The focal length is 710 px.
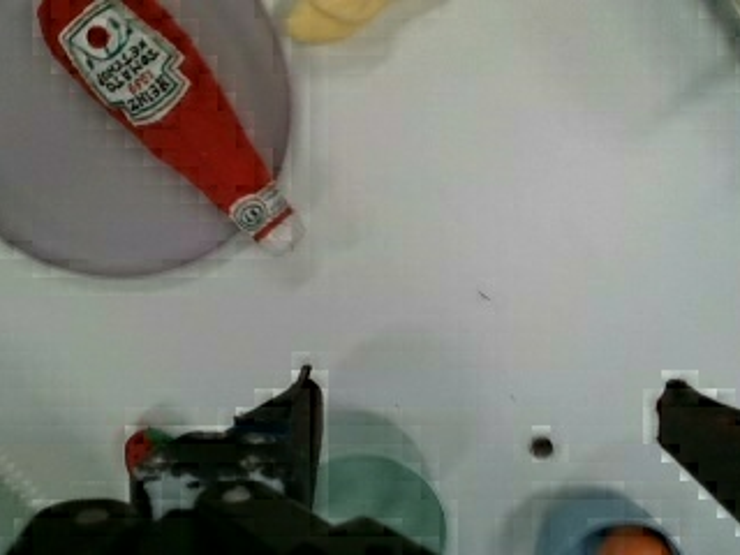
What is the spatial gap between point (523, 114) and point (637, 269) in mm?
139

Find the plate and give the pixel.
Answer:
[21,174]

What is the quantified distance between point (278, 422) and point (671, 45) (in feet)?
1.515

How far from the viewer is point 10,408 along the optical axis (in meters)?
0.508

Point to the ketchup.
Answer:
[160,109]

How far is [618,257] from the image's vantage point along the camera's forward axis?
52.3 centimetres

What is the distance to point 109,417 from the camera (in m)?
0.506

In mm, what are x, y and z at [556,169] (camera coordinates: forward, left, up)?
(520, -134, 78)

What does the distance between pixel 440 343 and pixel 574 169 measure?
0.159 metres

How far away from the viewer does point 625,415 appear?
0.506 metres

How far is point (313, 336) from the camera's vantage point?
20.13 inches

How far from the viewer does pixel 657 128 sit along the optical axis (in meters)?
0.509

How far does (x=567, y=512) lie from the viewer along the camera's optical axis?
0.494m

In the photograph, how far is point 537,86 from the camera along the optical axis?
49.8 centimetres

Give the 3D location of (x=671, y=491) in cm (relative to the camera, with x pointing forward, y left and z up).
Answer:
(49.5, -20.5, -14.6)

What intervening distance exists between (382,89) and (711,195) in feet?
0.817
